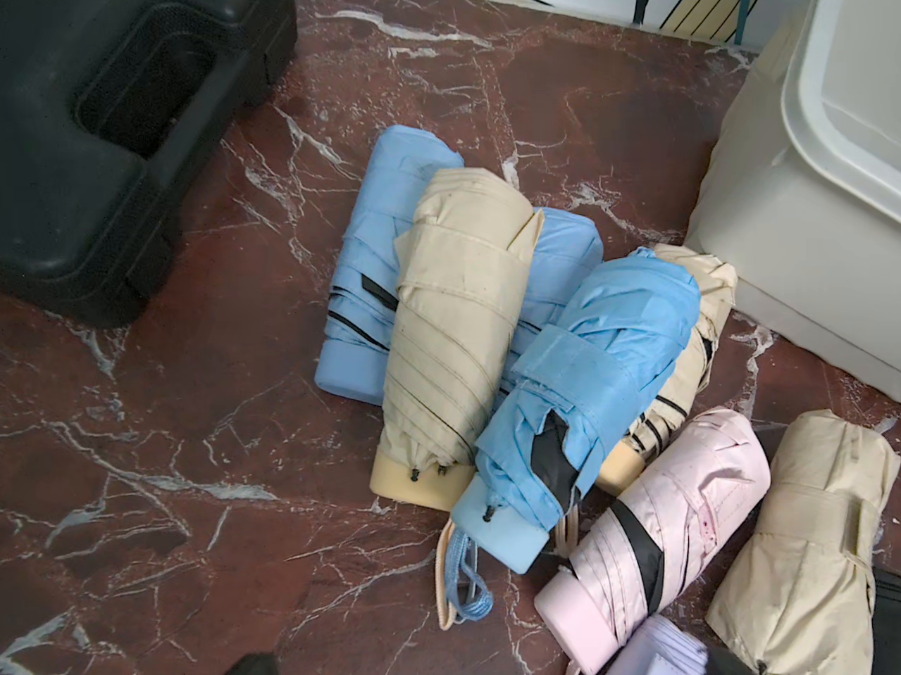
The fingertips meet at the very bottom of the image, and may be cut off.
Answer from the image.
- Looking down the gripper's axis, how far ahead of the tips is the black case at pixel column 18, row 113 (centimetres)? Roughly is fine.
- 18 centimetres.
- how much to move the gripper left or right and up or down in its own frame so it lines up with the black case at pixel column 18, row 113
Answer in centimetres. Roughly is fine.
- Left by 21 centimetres, up by 10 centimetres.
